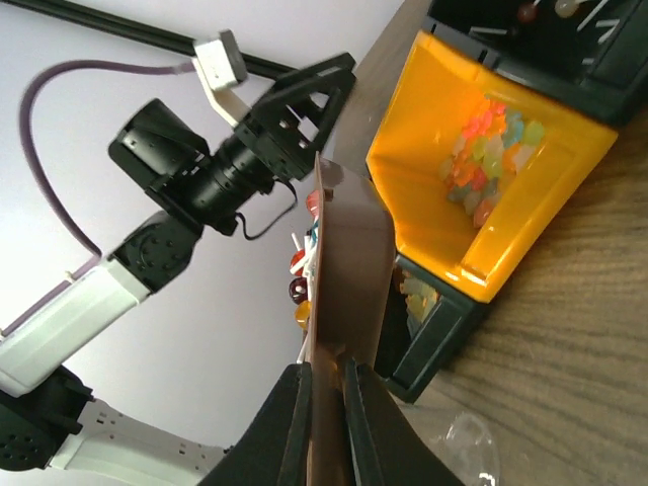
1. Tell me how far into the scene the point at (522, 427) sits, measured from the camera. Answer in a sentence.
It's about 0.241 m away.
2. How far is the point at (132, 468) from the point at (280, 45)? Tell me briefly.
Looks like 0.776 m.
3. Quick one: depth of the point at (280, 45)? Tell me briefly.
About 0.816 m from the camera.
4. Which object lies further away from the lens, the point at (553, 435) or the point at (132, 468)? Answer in a sentence.
It's the point at (132, 468).
5. depth of the point at (69, 402)
Answer in a sentence.
It's 0.435 m away.
